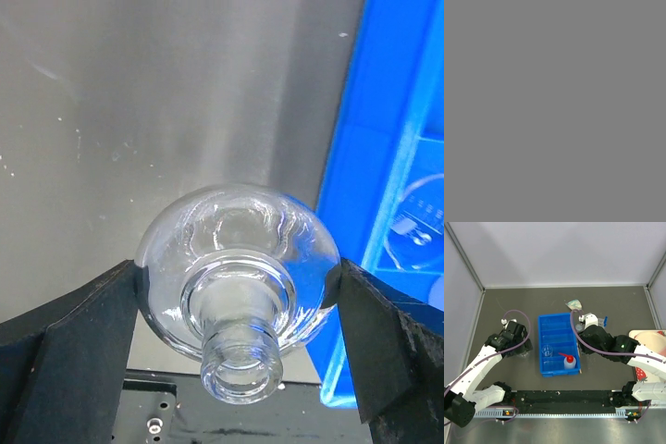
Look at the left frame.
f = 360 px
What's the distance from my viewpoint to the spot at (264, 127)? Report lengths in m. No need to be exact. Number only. 0.24
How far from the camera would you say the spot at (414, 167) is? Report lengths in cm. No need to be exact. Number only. 26
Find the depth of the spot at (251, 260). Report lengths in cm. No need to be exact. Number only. 12
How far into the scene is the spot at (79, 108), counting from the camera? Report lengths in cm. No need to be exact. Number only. 23
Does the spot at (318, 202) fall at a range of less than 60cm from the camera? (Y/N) Y.
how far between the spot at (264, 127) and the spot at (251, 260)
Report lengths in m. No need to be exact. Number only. 0.15
